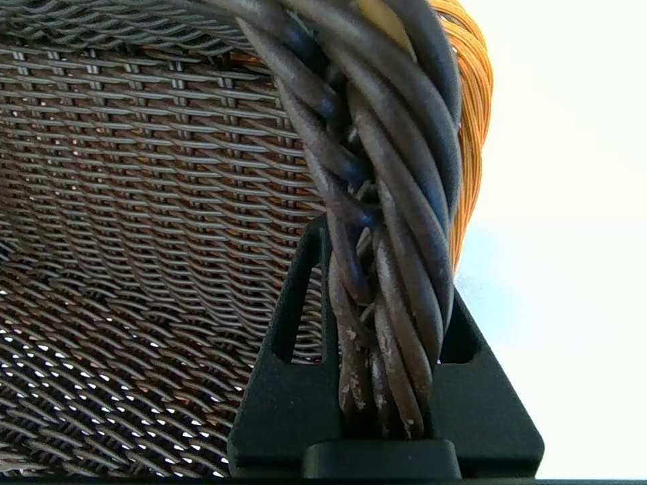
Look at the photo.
Q1. Report the depth value at the surface at (561, 290). No need to be exact. Say it as you would aloud.
A1. Twenty-four centimetres

Q2. How far does the surface at (601, 451) lie from the point of view of this shot? No need to be exact. Say it as you would aloud.
A2. Twenty-five centimetres

Q3. How far does the camera sit from the surface at (552, 85)? No need to be exact. Say it as you would aloud.
A3. Twenty-two centimetres

Q4. i need the depth for the surface at (609, 420)
No need to be exact. Say it as you would aloud.
A4. Twenty-four centimetres

Q5. What's the distance to the surface at (486, 256) from the camera position? No need to be exact. Say it as you would aloud.
A5. Twenty-five centimetres

Q6. Work out how far the surface at (601, 451) is from the surface at (585, 280). No need to be exact. Say it as you would aloud.
A6. Ten centimetres

Q7. How far into the scene is the surface at (561, 248), counting from the camera? No need to be exact. Say it as you would aloud.
A7. Twenty-three centimetres

Q8. Is the surface at (585, 280) less than 10 centimetres from the camera? (yes/no)
A8. No

